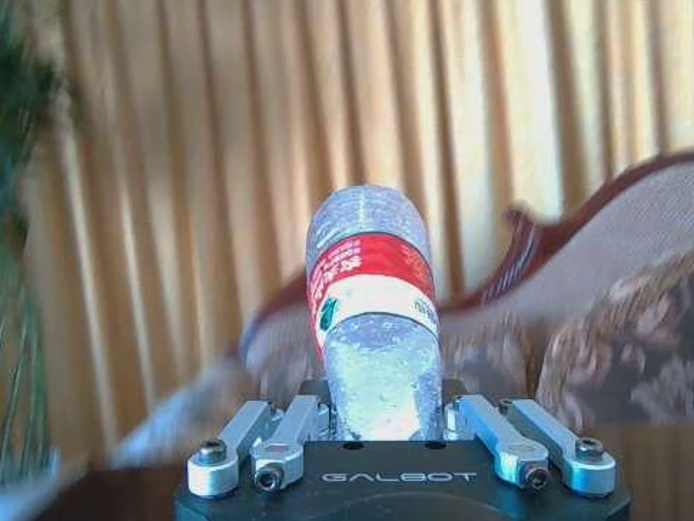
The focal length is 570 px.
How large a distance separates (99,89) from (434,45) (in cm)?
131.5

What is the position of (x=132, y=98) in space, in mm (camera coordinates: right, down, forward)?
(-843, -639, 2221)

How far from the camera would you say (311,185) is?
2201 mm

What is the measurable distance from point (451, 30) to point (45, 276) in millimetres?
1879

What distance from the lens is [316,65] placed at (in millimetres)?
2155

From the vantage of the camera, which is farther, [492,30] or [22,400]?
[492,30]

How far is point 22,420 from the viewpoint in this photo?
66.08 inches

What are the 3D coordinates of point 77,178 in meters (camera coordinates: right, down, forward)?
(-1.075, -0.329, 2.259)

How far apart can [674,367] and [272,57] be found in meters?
1.71

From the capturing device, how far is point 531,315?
1.57 m

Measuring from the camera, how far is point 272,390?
1.41m

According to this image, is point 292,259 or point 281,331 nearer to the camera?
point 281,331

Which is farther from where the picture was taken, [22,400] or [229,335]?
[229,335]

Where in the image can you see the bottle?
[372,299]

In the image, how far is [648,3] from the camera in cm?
206.9

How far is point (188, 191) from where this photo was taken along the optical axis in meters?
2.25

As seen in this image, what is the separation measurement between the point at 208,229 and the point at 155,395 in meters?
0.71

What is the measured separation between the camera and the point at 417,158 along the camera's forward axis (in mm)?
2154
